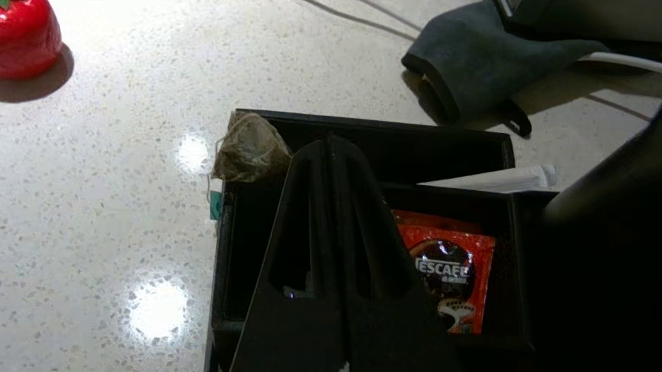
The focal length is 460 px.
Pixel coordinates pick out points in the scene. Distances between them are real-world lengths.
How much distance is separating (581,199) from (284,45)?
29.0 centimetres

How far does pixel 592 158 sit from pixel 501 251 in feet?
0.67

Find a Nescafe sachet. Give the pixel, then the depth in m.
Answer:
[452,270], 0.266 m

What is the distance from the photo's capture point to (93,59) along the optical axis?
38.0cm

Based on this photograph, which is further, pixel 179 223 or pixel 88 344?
pixel 179 223

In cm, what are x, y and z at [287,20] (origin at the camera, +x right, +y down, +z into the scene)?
(-4.3, -16.4, 44.4)

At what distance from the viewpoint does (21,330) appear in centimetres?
25.8

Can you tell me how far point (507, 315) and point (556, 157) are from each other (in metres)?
0.21

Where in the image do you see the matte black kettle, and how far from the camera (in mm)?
(648,213), 197 mm

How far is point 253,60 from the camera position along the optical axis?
0.41 metres

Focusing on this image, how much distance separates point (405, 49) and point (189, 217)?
266 mm

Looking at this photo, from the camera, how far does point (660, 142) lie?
0.20 m

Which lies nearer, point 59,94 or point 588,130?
point 59,94

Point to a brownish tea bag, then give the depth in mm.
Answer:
(250, 151), 226 mm

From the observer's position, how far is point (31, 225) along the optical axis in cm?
29.2

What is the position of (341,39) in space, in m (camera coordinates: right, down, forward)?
(0.009, -0.142, 0.440)

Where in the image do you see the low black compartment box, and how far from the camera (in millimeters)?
[372,128], 262 millimeters

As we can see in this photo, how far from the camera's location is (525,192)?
0.848 feet

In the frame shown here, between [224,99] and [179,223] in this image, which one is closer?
[179,223]

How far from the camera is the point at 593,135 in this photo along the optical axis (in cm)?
42.4

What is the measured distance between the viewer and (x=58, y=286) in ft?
0.90
